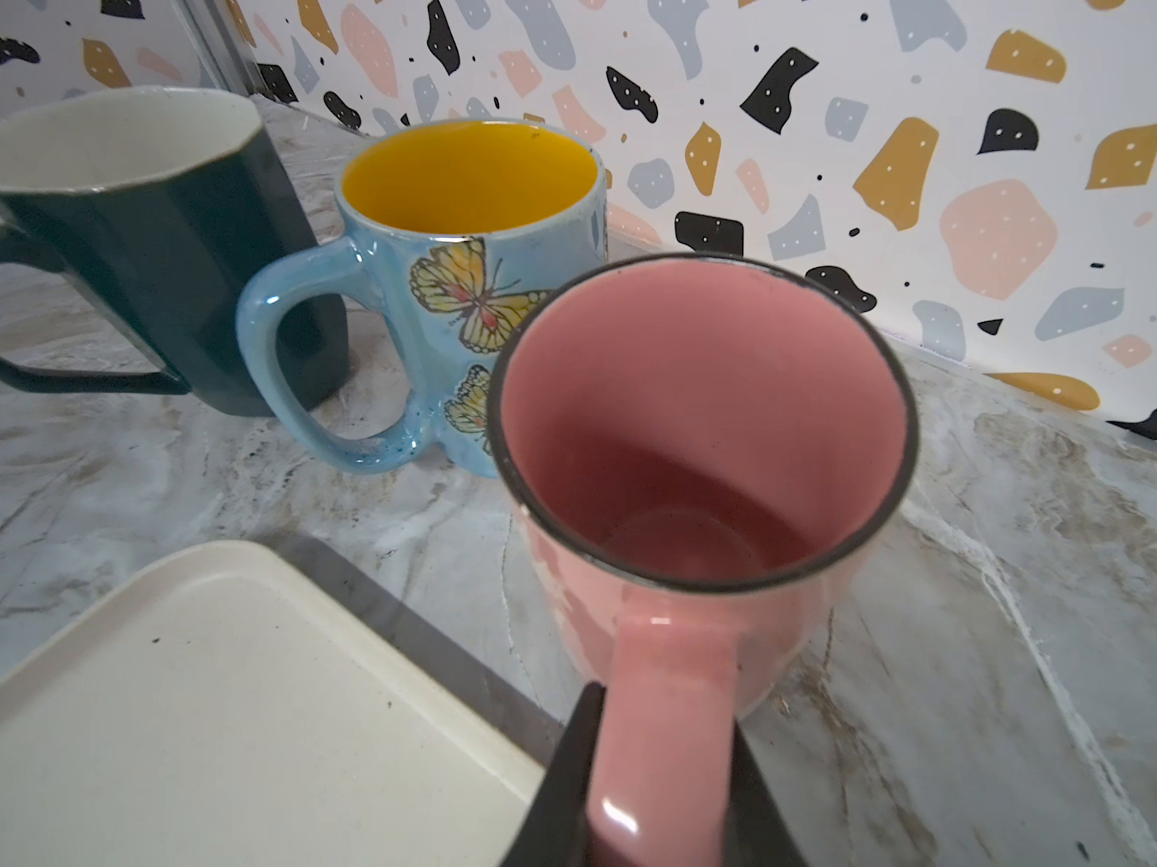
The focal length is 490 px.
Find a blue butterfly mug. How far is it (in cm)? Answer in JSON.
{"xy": [471, 203], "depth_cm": 19.9}
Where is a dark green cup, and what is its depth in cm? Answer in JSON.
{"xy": [139, 191], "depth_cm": 15.1}
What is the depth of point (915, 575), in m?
0.206
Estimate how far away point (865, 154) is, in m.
0.281
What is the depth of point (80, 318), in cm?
27.5
